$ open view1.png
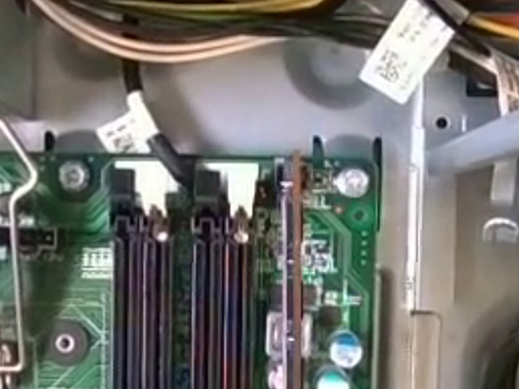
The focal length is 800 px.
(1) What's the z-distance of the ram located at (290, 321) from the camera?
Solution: Estimated at 200 millimetres.
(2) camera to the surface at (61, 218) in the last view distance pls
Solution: I'd say 207 millimetres.
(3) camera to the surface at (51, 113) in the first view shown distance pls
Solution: It's about 218 millimetres away.
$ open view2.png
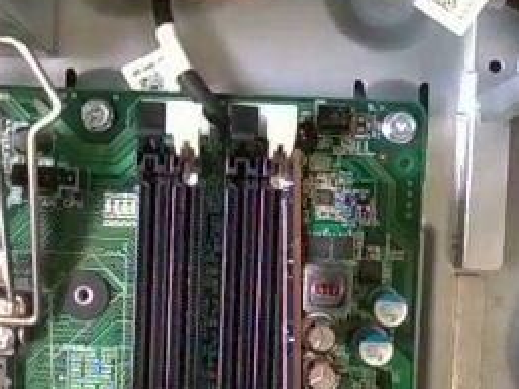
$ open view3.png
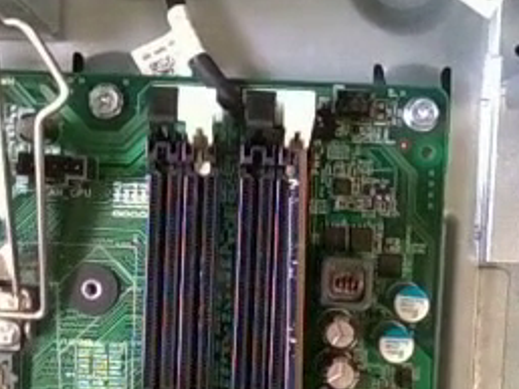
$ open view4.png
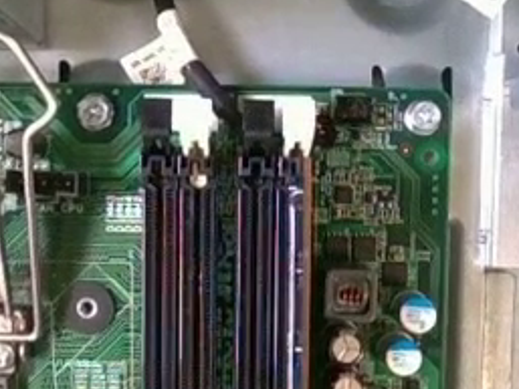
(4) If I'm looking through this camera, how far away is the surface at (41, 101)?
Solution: Somewhere near 176 millimetres.
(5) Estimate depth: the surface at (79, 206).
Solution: Maybe 177 millimetres.
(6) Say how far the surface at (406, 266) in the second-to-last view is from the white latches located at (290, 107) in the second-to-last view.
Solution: Roughly 47 millimetres in a straight line.
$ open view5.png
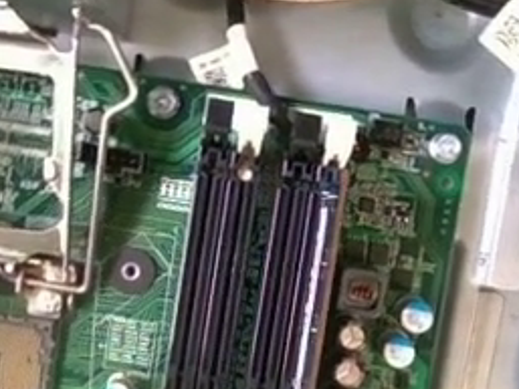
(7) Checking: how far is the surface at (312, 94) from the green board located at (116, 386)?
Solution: About 92 millimetres.
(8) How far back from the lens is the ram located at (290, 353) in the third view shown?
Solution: Looks like 171 millimetres.
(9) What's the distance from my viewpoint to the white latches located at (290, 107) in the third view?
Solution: The camera is 170 millimetres from the white latches located at (290, 107) in the third view.
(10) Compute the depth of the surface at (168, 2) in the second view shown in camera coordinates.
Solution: 198 millimetres or so.
